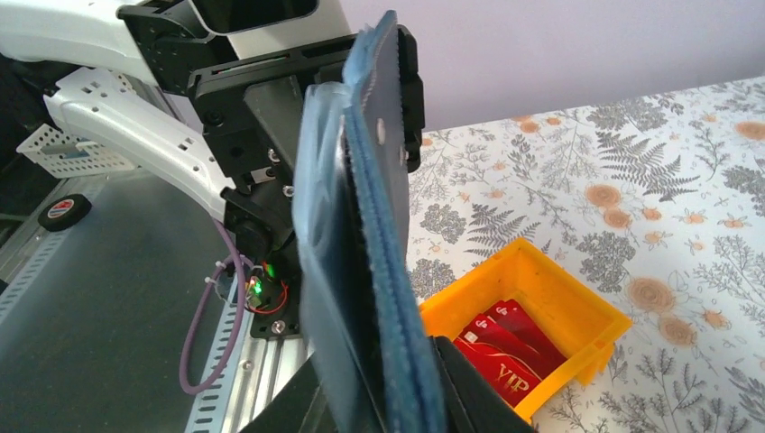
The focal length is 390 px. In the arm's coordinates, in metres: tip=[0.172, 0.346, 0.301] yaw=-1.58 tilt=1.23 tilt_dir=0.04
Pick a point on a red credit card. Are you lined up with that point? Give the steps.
Red credit card: at (508, 313)
Spot straight below the gripper: (392, 357)
Error right in the image ≈ 0.074 m
Error up in the image ≈ 0.167 m
Image right, in the arm's axes = (cos(yaw), sin(yaw)) = (cos(-1.58), sin(-1.58)) = (-0.009, -1.000)
Image up, in the arm's axes = (-sin(yaw), cos(yaw)) = (1.000, -0.009)
Move = error right × image right + error up × image up = 0.074 × (-0.009, -1.000) + 0.167 × (1.000, -0.009) = (0.166, -0.076) m
Target = tip + move = (0.172, 0.346) + (0.166, -0.076) = (0.338, 0.270) m
Length of the move = √(0.166² + (-0.076)²) = 0.183 m
Lined up (within 0.02 m)? 0.183 ≥ 0.02, so no
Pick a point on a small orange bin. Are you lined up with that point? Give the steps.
Small orange bin: at (519, 275)
Spot straight below the gripper: (392, 357)
Error right in the image ≈ 0.090 m
Error up in the image ≈ 0.197 m
Image right, in the arm's axes = (cos(yaw), sin(yaw)) = (cos(-1.58), sin(-1.58)) = (-0.009, -1.000)
Image up, in the arm's axes = (-sin(yaw), cos(yaw)) = (1.000, -0.009)
Move = error right × image right + error up × image up = 0.090 × (-0.009, -1.000) + 0.197 × (1.000, -0.009) = (0.196, -0.092) m
Target = tip + move = (0.172, 0.346) + (0.196, -0.092) = (0.368, 0.254) m
Length of the move = √(0.196² + (-0.092)²) = 0.217 m
Lined up (within 0.02 m)? 0.217 ≥ 0.02, so no
